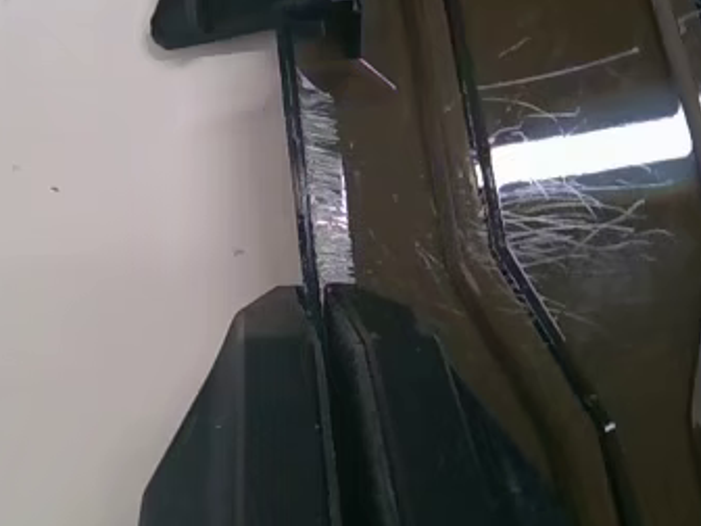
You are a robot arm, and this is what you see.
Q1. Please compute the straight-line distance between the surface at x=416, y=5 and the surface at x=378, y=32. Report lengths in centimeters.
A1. 0.7 centimeters

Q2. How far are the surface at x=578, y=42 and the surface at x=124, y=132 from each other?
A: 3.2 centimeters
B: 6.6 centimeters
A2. B: 6.6 centimeters

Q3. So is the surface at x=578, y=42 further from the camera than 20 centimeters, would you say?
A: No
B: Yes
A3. A: No

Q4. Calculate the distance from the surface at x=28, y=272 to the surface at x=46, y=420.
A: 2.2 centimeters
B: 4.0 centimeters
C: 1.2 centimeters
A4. A: 2.2 centimeters

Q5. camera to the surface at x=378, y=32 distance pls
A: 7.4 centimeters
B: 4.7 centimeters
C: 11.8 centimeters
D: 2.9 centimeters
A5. C: 11.8 centimeters

